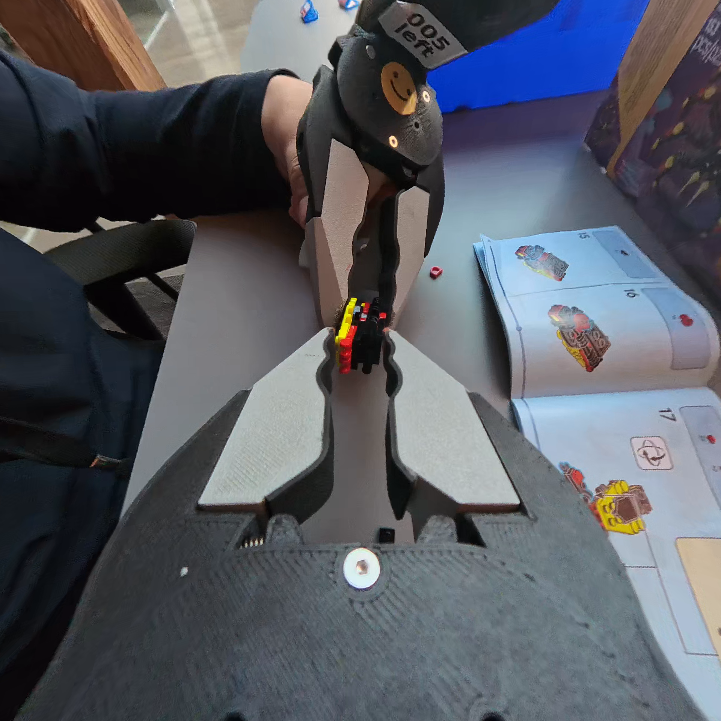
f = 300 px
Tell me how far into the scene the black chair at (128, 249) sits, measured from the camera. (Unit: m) 0.378
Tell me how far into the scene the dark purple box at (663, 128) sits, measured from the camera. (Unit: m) 0.196
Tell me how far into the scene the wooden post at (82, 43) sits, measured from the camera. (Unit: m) 0.641
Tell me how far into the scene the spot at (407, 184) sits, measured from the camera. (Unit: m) 0.189
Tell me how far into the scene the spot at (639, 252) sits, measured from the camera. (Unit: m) 0.204
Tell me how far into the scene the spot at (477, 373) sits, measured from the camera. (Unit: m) 0.193
